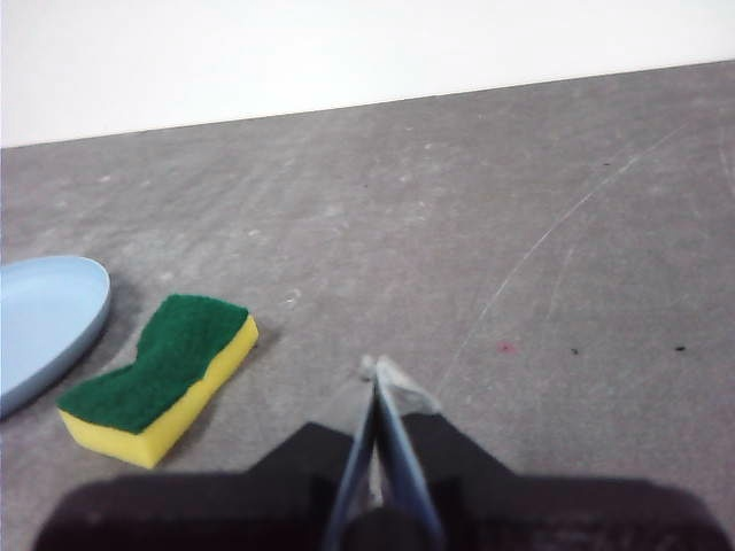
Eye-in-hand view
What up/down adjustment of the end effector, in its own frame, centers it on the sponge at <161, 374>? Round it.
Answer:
Down: 3in.
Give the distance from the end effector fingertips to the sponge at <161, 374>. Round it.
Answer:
8in.
